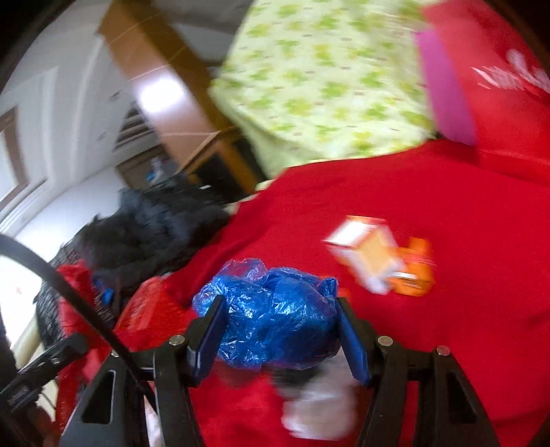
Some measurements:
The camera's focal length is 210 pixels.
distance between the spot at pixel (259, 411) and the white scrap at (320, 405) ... 10 centimetres
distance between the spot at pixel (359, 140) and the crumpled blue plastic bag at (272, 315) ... 83 centimetres
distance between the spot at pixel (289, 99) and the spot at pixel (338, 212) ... 74 centimetres
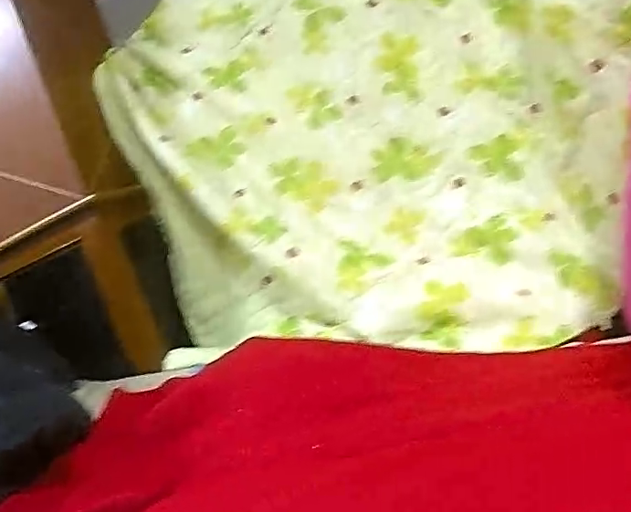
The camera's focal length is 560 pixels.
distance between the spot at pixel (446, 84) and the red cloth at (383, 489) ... 80 centimetres
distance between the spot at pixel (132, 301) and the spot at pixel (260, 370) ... 45 centimetres
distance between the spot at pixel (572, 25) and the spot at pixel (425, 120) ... 37 centimetres
